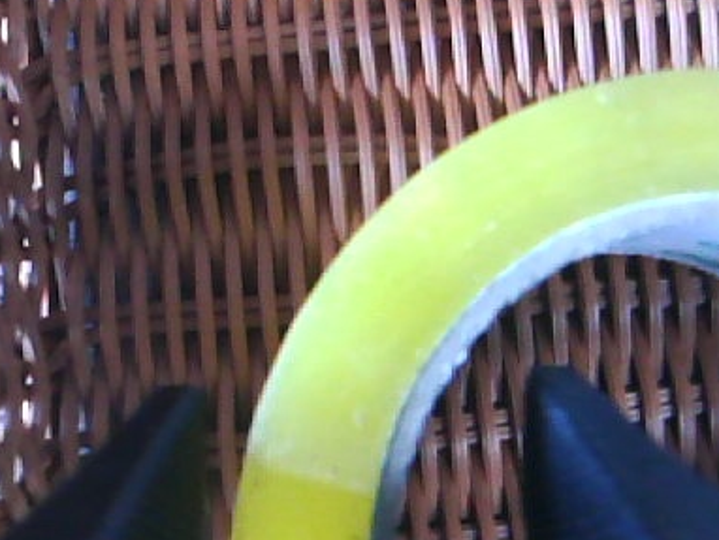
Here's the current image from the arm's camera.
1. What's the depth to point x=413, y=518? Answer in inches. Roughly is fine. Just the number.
6
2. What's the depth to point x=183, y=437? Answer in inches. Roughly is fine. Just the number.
4
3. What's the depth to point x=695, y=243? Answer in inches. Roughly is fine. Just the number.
5
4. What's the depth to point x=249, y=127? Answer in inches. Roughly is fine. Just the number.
7
